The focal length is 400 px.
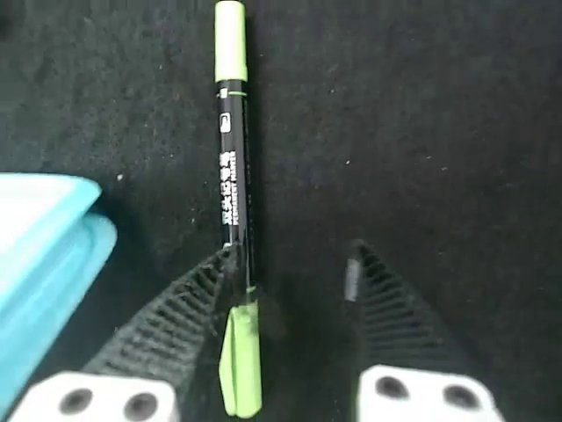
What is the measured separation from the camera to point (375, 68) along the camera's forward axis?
0.447 feet

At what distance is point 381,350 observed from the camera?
89 mm

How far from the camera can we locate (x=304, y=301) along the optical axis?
14.9 centimetres

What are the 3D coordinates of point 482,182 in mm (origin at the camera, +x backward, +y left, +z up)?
(-136, -70, 8)

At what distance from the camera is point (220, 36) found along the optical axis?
5.39 inches

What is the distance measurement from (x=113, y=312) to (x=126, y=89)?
8.8 cm

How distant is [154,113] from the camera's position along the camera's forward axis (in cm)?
15.0

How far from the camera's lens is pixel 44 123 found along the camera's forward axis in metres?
0.16

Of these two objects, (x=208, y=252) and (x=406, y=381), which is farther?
(x=208, y=252)

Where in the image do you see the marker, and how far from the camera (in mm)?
(230, 176), 139 mm

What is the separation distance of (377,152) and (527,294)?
2.76 inches

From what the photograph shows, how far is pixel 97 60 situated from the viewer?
0.493ft

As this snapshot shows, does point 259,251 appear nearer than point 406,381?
No

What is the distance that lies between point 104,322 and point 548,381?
16.7 cm

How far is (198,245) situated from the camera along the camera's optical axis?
0.15 m

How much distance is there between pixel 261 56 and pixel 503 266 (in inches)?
4.39

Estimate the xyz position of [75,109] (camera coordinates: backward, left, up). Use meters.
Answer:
(-0.154, 0.077, 0.037)

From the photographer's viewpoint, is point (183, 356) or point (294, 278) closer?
point (183, 356)
